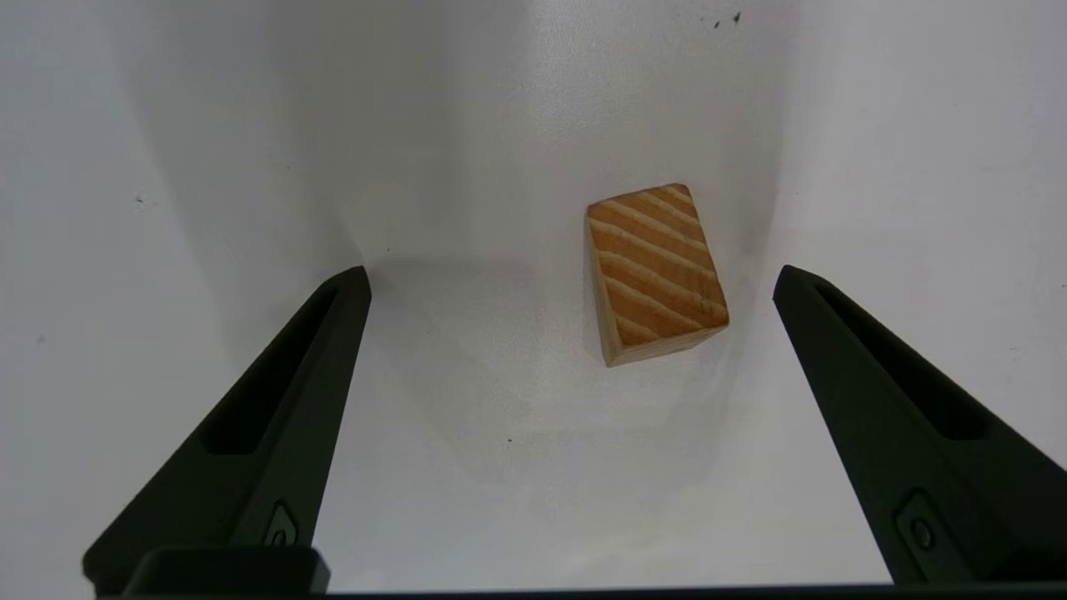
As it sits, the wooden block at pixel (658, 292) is 0.026 m tall.
